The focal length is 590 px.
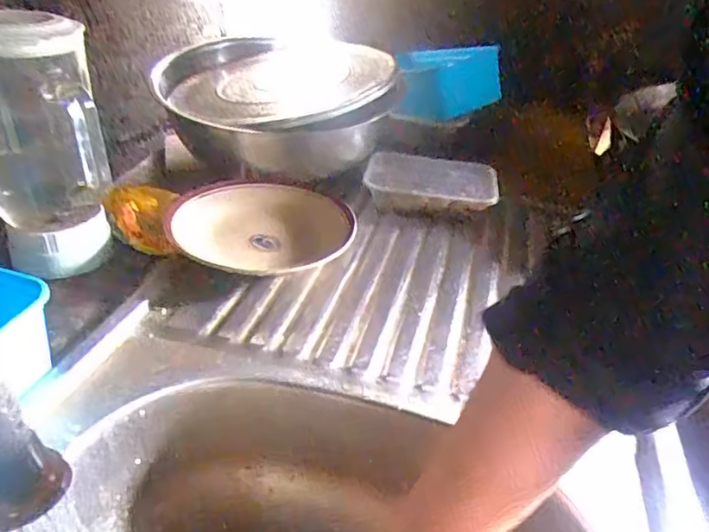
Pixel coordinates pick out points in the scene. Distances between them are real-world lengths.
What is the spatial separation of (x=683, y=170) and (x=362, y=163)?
21.12 inches

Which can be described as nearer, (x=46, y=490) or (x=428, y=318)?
(x=46, y=490)

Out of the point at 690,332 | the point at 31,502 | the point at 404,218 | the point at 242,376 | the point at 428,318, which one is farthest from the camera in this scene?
the point at 404,218

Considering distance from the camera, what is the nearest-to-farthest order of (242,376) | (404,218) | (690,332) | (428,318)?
(690,332) < (242,376) < (428,318) < (404,218)

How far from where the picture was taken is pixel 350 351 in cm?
53.1

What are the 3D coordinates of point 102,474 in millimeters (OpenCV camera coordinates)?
(-199, 165, 471)

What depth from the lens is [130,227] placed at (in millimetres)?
666

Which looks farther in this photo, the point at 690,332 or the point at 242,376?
the point at 242,376

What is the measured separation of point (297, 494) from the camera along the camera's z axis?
0.54 metres

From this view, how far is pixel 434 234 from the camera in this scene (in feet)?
2.36

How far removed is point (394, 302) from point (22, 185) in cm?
38.1

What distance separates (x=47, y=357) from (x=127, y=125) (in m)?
0.49

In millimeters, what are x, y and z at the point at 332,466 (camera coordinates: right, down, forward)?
(-19, 179, 527)

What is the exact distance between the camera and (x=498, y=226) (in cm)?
73.9

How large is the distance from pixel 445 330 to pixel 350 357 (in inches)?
4.14

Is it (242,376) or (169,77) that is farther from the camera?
(169,77)

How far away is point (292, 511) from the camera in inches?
21.24

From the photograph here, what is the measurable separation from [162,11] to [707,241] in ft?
2.82

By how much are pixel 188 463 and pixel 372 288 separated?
0.24 metres

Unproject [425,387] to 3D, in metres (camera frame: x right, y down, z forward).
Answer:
(0.061, 0.104, 0.504)

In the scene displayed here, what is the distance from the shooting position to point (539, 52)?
0.75 metres

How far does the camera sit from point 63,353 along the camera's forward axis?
514 mm

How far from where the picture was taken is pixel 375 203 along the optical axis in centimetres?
76.2
